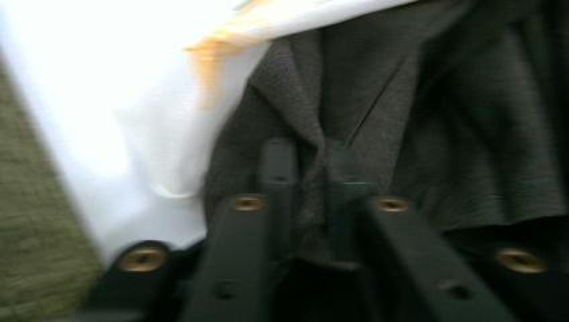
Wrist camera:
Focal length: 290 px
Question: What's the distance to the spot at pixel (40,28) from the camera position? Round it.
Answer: The camera is 0.21 meters from the spot at pixel (40,28).

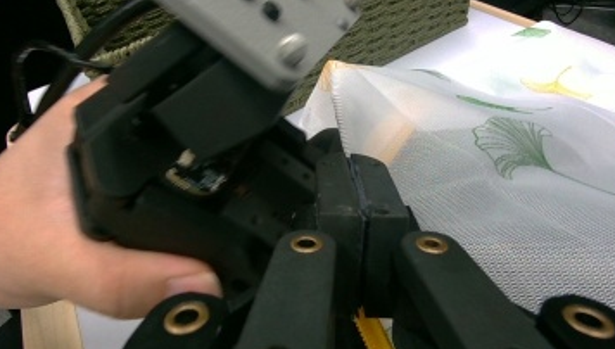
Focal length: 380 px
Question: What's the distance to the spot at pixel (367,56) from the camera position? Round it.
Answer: The camera is 0.37 meters from the spot at pixel (367,56).

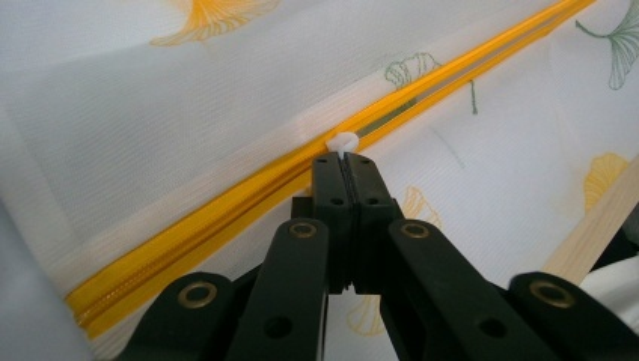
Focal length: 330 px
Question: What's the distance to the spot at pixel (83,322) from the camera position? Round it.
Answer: The camera is 0.08 meters from the spot at pixel (83,322).

